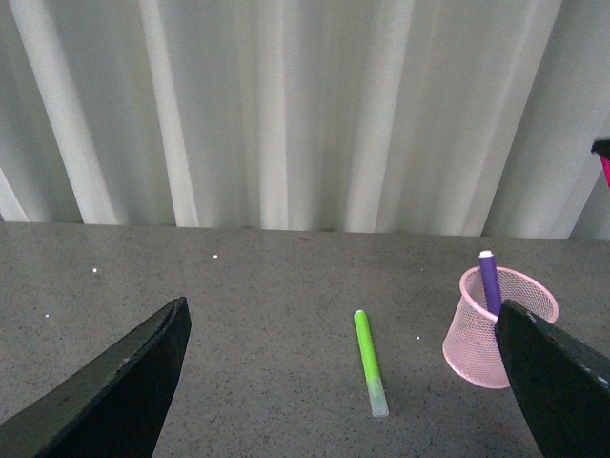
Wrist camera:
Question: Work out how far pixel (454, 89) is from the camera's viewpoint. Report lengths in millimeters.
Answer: 555mm

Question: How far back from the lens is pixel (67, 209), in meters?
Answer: 0.664m

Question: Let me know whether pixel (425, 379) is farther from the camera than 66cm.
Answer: No

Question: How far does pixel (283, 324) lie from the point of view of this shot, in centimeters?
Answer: 46.0cm

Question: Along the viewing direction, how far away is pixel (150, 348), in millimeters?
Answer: 78mm

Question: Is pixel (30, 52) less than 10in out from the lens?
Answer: No

